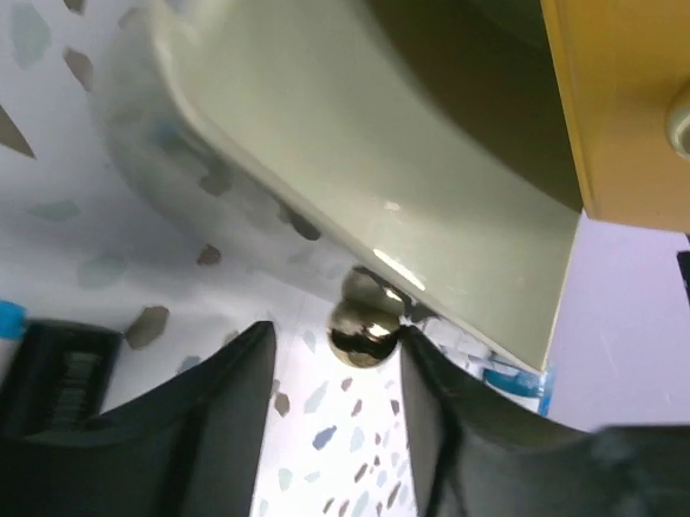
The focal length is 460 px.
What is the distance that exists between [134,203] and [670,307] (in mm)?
675

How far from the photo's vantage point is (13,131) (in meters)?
0.112

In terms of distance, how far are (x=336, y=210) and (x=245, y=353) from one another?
2.97 inches

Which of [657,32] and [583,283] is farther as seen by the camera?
[583,283]

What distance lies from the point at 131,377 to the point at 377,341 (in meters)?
0.080

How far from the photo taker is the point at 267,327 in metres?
0.143

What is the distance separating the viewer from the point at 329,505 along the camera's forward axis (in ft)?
0.868

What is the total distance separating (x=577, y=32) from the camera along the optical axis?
10.9 centimetres

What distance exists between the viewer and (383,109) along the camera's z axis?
18.4 centimetres

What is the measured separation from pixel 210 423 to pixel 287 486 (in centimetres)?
16.7

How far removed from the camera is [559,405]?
2.109 ft

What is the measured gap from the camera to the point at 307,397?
0.746 feet

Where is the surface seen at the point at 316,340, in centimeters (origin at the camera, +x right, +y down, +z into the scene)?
(-1.4, 4.0, 22.5)

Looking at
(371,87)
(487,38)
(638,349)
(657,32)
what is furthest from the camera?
(638,349)

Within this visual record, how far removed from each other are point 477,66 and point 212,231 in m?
0.146

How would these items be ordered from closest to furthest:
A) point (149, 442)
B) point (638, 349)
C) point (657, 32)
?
point (149, 442)
point (657, 32)
point (638, 349)

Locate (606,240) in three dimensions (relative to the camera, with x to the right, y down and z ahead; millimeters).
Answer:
(376, -27, 645)

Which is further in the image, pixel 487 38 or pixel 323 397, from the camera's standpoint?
pixel 323 397

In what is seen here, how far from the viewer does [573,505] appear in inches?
1.56

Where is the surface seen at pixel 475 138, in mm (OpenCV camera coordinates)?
(62, -57, 215)

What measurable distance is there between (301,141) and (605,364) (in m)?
0.625

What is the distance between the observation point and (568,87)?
129 mm
